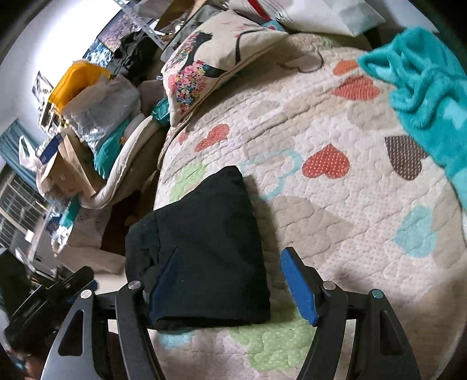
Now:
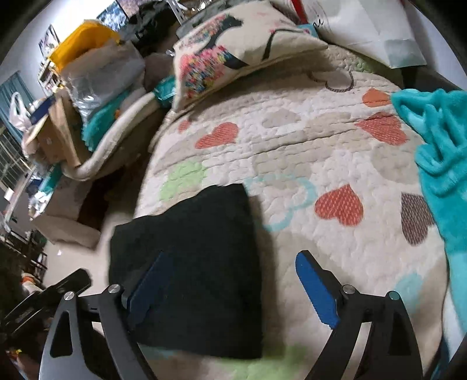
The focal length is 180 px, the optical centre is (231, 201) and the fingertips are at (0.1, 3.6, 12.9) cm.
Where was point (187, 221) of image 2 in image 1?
[190, 207]
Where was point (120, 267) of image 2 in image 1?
[135, 262]
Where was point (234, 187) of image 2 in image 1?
[228, 168]
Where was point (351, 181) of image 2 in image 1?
[333, 140]
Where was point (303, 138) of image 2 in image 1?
[283, 119]
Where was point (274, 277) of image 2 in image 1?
[275, 239]
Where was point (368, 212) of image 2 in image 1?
[354, 162]
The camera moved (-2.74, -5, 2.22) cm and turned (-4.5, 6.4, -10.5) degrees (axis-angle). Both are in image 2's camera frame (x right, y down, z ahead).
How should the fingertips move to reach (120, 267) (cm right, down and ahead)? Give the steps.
In image 1: (135, 262)
Lens distortion: too large to triangulate
Depth by eye ≈ 17.8 cm
Right of the camera ≈ -13.5 cm
Down from the camera ≈ 8.1 cm
Offset = (right, down, depth) - fingertips = (-13.5, 8.1, 17.8) - (0.1, 3.6, 12.9) = (-13.6, 4.5, 4.9) cm
If I closed now, would that point be between the fingertips? no
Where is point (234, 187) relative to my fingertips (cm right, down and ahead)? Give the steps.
In image 1: (228, 168)
Lens distortion: small
With the camera's turn undone = (228, 168) rotated by (4.5, -6.4, 10.5) degrees = (215, 151)
Disparity in y = 151 - 187 = -36 px
Pixels from centre = 151 - 201 = -50 px
Depth = (focal length · move down - pixels from centre · move ahead) / disparity = (180 · (-5) - (-50) · 2.22) / (-36) = (-900 - (-111)) / (-36) = -789 / (-36) = 21.9 cm
Right of the camera = (x - centre x) · depth / focal length = (234 - 231) · 21.9 / 180 = 0.4 cm
Down from the camera = (y - centre y) · depth / focal length = (187 - 201) · 21.9 / 180 = -1.7 cm
Offset = (right, down, depth) - fingertips = (0.4, -1.7, 21.9) - (0.1, 3.6, 12.9) = (0.3, -5.3, 9.0) cm
If I closed now, would that point be between the fingertips? no
